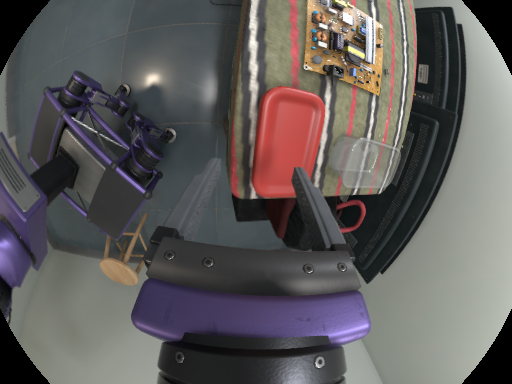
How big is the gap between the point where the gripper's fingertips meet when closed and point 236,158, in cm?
9.5

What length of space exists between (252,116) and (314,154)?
0.110 metres

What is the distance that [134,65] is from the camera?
580mm

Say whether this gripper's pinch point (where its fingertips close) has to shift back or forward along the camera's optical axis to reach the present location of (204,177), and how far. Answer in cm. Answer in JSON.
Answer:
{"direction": "back", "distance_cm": 4.2}

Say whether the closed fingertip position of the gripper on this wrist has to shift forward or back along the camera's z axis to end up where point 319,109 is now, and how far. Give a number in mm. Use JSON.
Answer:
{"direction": "forward", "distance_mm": 44}

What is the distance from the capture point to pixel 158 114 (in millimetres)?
779

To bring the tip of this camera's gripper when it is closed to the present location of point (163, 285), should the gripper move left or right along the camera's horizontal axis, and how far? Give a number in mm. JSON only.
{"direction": "left", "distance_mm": 31}

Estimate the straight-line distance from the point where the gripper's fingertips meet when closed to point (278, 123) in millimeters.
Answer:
90

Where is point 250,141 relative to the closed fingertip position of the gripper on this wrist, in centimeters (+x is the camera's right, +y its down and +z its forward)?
(-0.9, -5.3, 7.6)

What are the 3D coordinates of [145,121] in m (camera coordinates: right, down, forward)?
(-0.475, -0.303, 0.577)

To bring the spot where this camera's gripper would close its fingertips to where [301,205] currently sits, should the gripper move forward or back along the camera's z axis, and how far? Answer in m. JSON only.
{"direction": "back", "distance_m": 0.036}

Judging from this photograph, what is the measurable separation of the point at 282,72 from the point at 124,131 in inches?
40.17

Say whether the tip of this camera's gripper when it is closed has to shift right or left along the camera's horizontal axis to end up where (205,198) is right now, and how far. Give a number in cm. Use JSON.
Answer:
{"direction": "left", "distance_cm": 3.6}

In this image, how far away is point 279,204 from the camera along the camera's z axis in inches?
24.63

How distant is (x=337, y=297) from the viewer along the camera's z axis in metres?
0.046

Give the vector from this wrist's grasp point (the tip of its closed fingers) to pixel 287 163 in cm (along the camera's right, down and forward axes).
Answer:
(4.6, -2.1, 8.3)

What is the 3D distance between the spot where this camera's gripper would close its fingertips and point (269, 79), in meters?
0.140

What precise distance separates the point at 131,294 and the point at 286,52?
1638 mm

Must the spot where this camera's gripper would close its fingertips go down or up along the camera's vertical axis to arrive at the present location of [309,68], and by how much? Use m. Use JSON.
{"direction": "up", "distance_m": 0.159}

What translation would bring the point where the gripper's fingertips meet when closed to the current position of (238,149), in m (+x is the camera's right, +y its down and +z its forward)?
(-0.027, -0.041, 0.079)
